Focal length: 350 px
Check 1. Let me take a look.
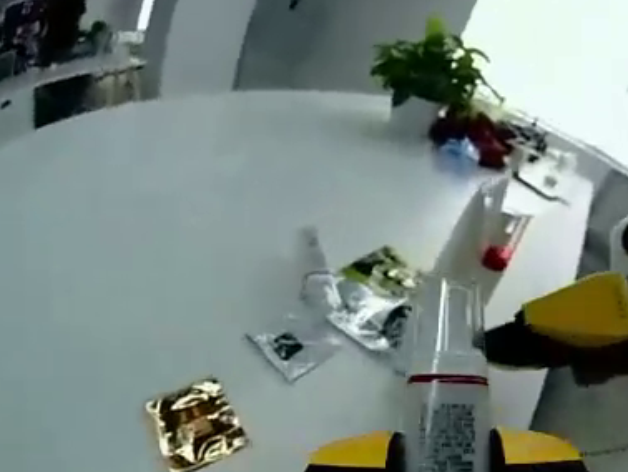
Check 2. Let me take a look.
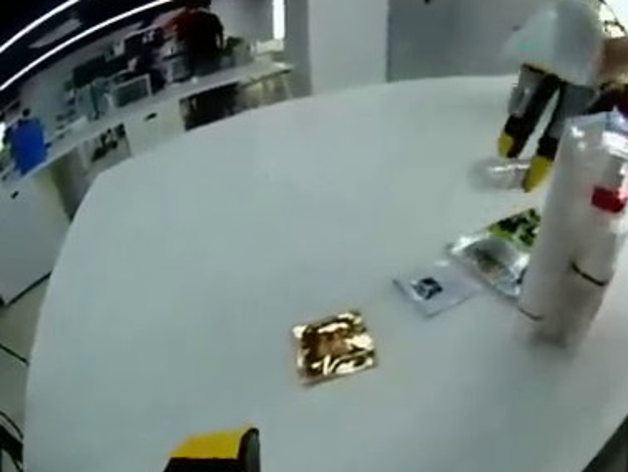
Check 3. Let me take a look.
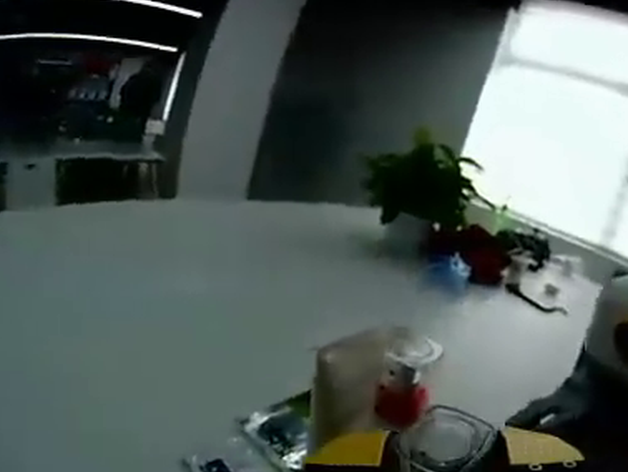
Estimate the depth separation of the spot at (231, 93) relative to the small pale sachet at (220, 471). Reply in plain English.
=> 2.384 meters, approximately.
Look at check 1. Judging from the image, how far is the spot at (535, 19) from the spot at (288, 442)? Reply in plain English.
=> Straight line: 2.486 meters.
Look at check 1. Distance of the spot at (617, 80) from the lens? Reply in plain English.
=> Somewhere near 1.403 meters.
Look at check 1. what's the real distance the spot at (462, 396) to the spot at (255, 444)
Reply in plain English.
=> approx 0.174 meters
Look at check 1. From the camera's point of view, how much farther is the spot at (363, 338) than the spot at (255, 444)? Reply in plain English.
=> The spot at (363, 338) is 0.094 meters farther back.
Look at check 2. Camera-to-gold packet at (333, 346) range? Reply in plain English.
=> Looks like 0.280 meters.
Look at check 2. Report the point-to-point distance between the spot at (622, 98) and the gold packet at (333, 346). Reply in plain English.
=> Roughly 1.024 meters in a straight line.
